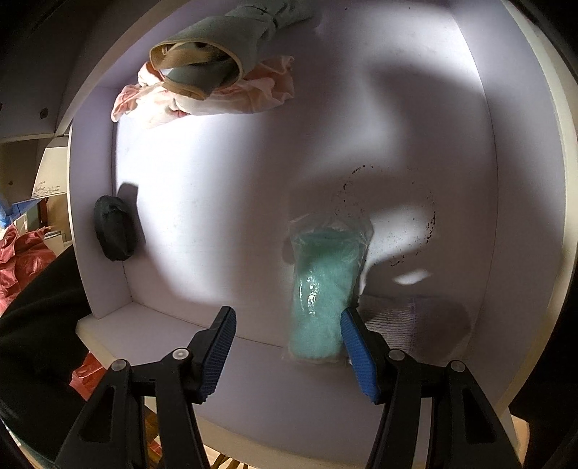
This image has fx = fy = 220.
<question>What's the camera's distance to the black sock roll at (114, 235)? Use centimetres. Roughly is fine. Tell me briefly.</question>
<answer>Roughly 21 centimeters from the viewpoint.</answer>
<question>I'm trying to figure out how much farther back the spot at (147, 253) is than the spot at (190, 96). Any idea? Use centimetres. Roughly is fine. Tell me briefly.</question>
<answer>10 centimeters behind.</answer>
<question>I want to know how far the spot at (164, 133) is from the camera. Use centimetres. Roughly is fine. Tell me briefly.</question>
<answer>Roughly 18 centimeters.</answer>
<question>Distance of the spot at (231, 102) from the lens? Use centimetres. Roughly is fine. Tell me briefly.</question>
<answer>Estimated at 15 centimeters.</answer>
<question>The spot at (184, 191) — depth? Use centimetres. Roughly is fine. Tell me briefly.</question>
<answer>About 18 centimeters.</answer>
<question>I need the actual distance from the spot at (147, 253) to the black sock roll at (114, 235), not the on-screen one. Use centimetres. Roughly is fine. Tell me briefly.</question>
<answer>Approximately 6 centimeters.</answer>
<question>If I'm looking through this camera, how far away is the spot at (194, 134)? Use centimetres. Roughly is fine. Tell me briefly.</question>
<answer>Maybe 17 centimeters.</answer>
